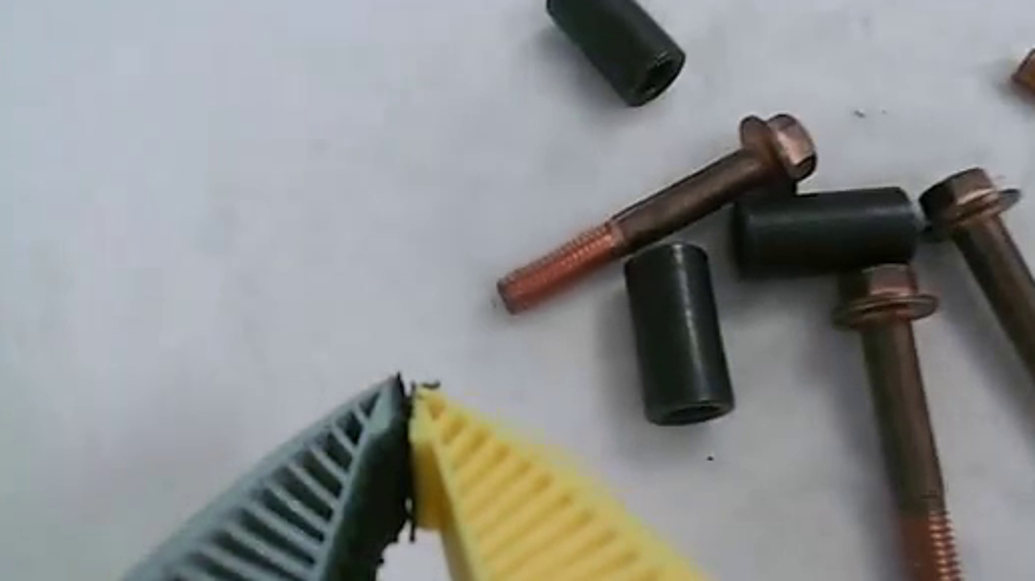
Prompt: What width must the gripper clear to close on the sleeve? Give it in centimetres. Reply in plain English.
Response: It's about 1.7 cm across.

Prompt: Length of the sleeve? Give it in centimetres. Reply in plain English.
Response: Maybe 3.8 cm.

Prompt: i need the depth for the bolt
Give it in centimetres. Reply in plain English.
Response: Somewhere near 20.0 cm.

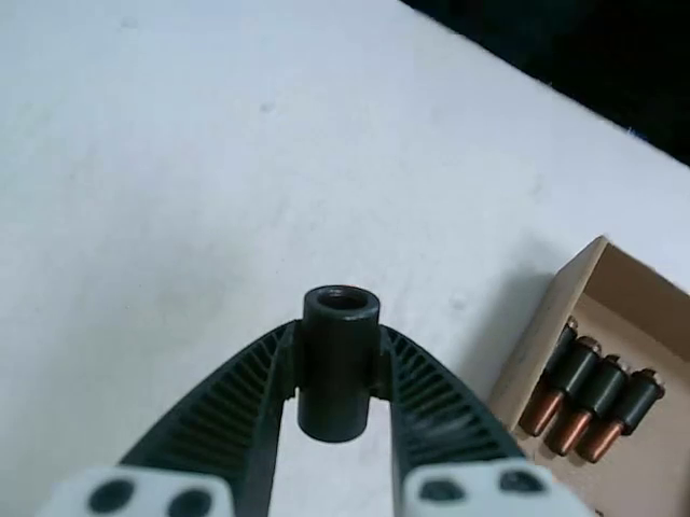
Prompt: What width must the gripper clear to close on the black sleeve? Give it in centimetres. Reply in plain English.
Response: It's about 2.0 cm across.

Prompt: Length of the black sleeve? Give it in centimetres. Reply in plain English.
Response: Maybe 4.3 cm.

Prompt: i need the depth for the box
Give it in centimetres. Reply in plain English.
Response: Somewhere near 28.7 cm.

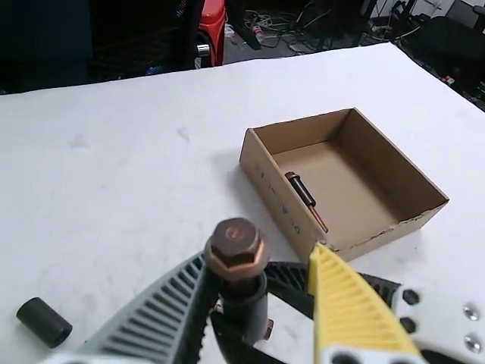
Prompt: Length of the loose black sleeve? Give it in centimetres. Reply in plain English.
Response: Maybe 3.8 cm.

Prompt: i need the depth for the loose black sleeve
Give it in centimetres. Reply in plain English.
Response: Somewhere near 23.5 cm.

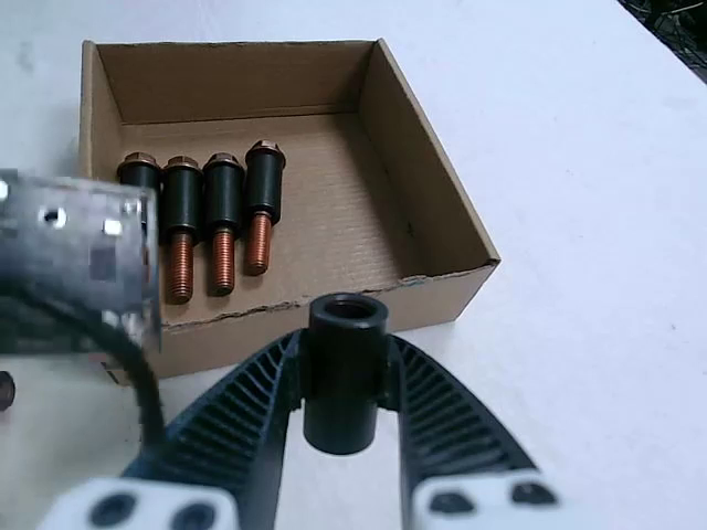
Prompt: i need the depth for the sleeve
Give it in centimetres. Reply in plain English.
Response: Somewhere near 12.3 cm.

